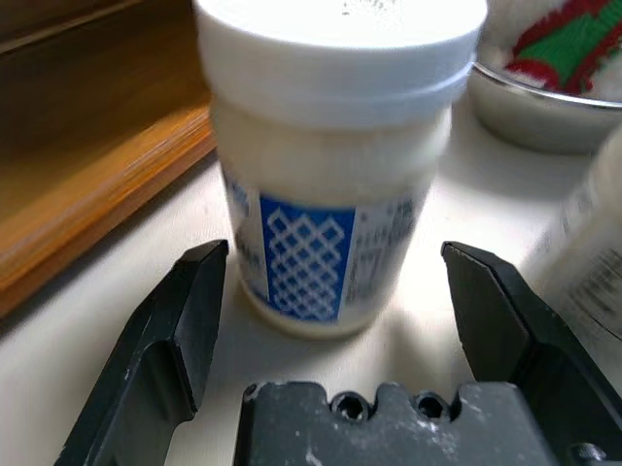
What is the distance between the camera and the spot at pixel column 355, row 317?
Somewhere near 4.6 inches.

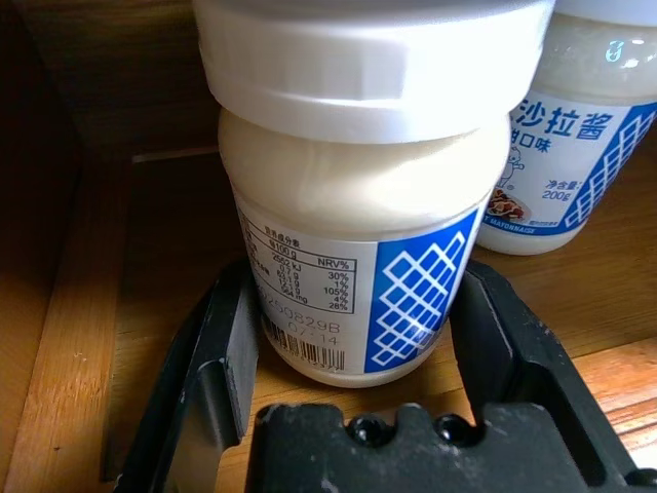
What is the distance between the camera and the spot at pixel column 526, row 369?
Somewhere near 2.8 inches.

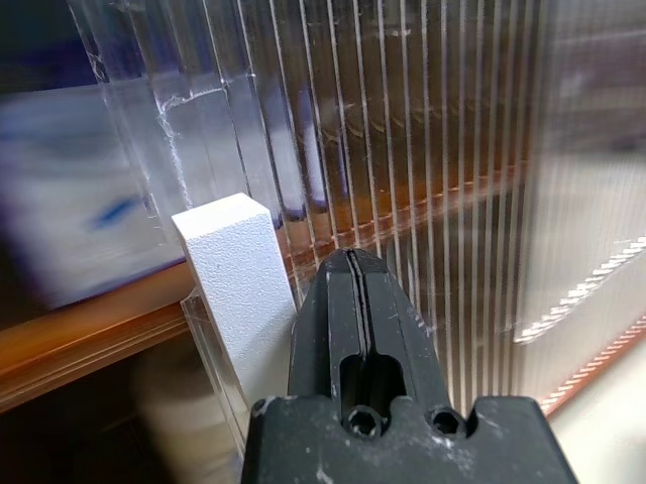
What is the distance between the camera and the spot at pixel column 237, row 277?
Somewhere near 3.5 inches.

